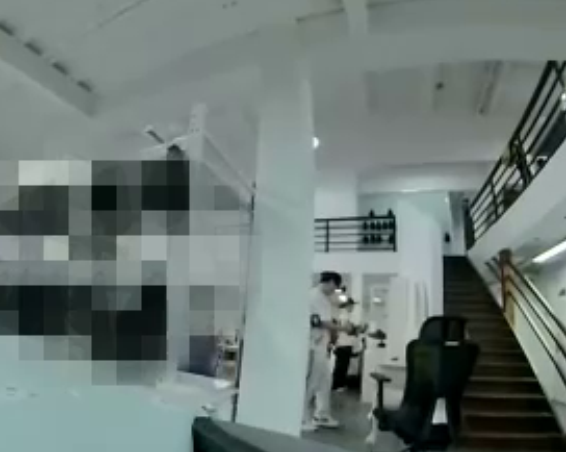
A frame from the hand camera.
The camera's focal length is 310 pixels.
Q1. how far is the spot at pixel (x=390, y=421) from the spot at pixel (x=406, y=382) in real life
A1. Approximately 0.32 m

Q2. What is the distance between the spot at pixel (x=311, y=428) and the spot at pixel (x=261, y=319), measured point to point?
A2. Approximately 2.32 m

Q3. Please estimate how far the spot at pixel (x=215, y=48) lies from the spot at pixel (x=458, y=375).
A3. Approximately 2.41 m

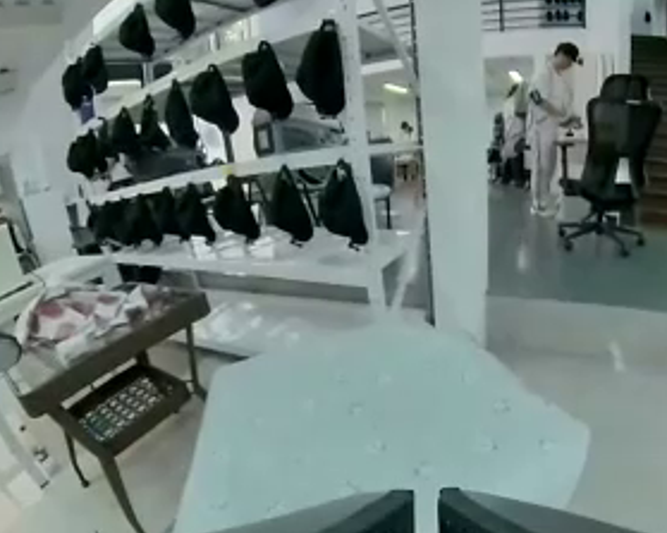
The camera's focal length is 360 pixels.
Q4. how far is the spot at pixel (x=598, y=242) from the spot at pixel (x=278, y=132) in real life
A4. Approximately 2.20 m

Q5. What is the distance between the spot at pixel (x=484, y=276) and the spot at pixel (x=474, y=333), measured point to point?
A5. Approximately 0.29 m

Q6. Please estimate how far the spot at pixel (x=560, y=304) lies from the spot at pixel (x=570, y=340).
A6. Approximately 0.20 m

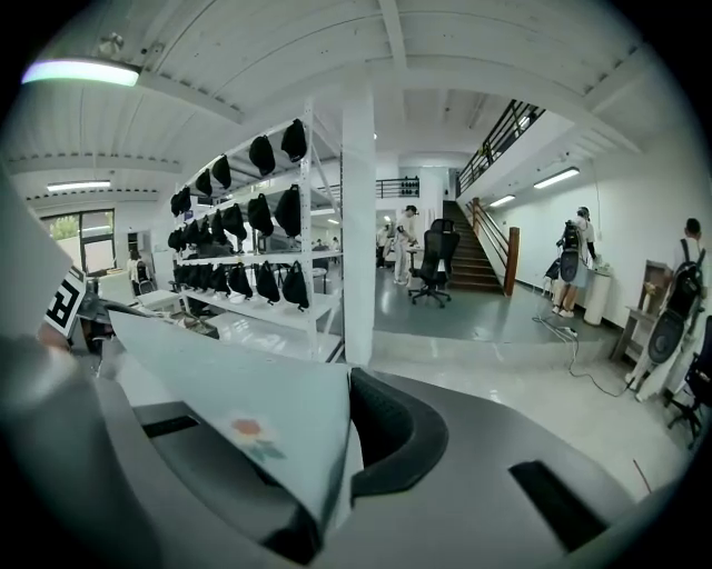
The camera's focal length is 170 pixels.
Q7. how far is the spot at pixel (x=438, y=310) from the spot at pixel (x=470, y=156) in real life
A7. Approximately 6.40 m

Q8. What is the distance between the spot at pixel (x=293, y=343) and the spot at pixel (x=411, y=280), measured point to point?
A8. Approximately 2.40 m

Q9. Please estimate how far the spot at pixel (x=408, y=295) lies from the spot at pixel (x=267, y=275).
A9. Approximately 2.13 m

